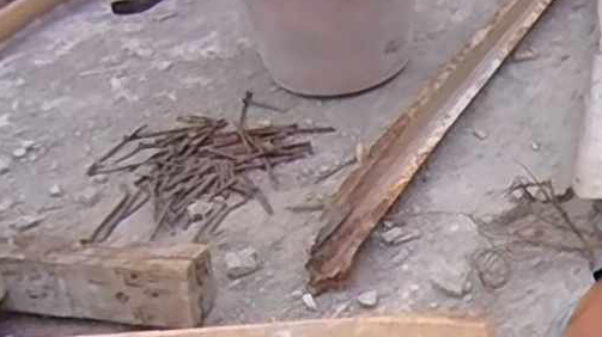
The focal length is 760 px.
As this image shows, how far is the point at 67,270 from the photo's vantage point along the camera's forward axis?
23.43 inches

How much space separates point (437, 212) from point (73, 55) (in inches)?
23.64

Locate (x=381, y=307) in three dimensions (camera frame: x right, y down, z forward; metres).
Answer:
(0.061, 0.103, 0.561)

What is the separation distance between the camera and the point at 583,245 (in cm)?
55.7

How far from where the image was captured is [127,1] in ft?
3.658

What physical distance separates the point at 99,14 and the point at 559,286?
802 mm

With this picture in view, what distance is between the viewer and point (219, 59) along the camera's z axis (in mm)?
935

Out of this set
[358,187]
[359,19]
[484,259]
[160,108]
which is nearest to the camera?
[484,259]

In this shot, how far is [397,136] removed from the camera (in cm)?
68.5

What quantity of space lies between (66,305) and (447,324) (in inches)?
11.68

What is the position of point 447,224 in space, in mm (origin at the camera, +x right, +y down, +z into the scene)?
(120, 45, 608)

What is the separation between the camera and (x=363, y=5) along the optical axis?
0.729m

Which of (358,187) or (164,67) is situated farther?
(164,67)

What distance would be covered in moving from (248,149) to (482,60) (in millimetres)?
268

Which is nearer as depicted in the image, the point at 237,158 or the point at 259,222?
the point at 259,222

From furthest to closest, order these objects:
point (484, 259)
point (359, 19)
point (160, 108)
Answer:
point (160, 108)
point (359, 19)
point (484, 259)

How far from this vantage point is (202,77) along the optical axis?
903 mm

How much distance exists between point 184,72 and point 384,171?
351mm

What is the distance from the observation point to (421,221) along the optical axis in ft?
2.027

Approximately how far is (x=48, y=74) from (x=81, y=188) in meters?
0.288

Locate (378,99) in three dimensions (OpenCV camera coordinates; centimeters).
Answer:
(8.3, -7.3, 79.2)

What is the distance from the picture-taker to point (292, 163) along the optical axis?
0.727m

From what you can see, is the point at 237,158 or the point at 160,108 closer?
the point at 237,158
